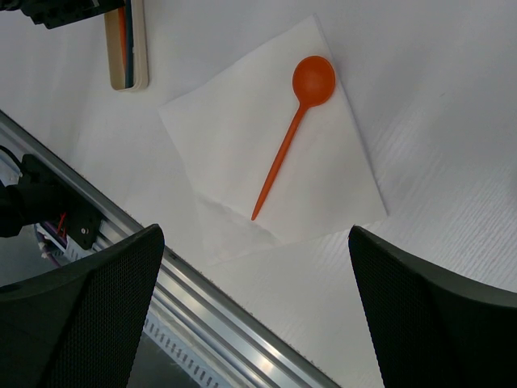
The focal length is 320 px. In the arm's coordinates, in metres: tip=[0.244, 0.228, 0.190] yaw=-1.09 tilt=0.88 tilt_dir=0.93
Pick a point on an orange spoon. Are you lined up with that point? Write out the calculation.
Orange spoon: at (313, 77)
Spot straight below the gripper: (340, 195)
Error right in the image ≈ -0.024 m
Error up in the image ≈ 0.107 m
Image right, in the arm's axes = (cos(yaw), sin(yaw)) = (cos(-1.09), sin(-1.09)) = (0.462, -0.887)
Image up, in the arm's axes = (-sin(yaw), cos(yaw)) = (0.887, 0.462)
Move = error right × image right + error up × image up = -0.024 × (0.462, -0.887) + 0.107 × (0.887, 0.462) = (0.084, 0.071) m
New position = tip + move = (0.244, 0.228) + (0.084, 0.071) = (0.328, 0.299) m
Length of the move = √(0.084² + 0.071²) = 0.110 m
Lined up (within 0.02 m)? 0.110 ≥ 0.02, so no
